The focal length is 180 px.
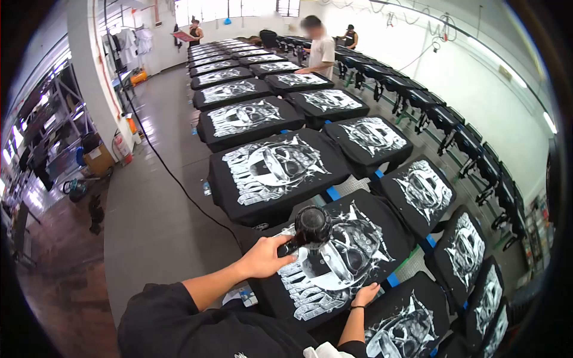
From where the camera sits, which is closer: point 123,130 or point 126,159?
point 123,130

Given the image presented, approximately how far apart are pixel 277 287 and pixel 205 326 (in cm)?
40.6

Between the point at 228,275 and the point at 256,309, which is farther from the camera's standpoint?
the point at 256,309

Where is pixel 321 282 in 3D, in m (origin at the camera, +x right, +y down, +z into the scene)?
(0.141, 0.358, 0.558)

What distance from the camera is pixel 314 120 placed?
1.29m

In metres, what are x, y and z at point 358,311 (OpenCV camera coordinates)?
(0.249, 0.424, 0.436)

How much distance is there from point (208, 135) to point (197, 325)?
1020 millimetres

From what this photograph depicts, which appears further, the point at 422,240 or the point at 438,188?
the point at 438,188

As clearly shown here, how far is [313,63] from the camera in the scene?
1.77 m

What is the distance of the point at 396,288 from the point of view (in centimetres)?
55.6

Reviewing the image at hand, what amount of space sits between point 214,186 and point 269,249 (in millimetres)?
535

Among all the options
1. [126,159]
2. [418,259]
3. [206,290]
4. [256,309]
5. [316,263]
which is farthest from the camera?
[126,159]

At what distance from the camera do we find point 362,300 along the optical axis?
18.07 inches

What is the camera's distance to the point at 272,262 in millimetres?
344

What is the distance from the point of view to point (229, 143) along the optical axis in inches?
40.71

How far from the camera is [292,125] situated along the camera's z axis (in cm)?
118.8

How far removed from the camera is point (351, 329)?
378mm

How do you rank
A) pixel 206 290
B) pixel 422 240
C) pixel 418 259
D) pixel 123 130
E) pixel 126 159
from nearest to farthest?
pixel 206 290 → pixel 422 240 → pixel 418 259 → pixel 123 130 → pixel 126 159

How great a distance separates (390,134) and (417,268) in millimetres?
1338

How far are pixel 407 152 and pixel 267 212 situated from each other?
1.12m

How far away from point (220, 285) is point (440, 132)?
9.987 feet

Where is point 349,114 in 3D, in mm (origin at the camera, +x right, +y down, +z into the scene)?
(545, -514, 1328)

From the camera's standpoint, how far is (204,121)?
1.12m
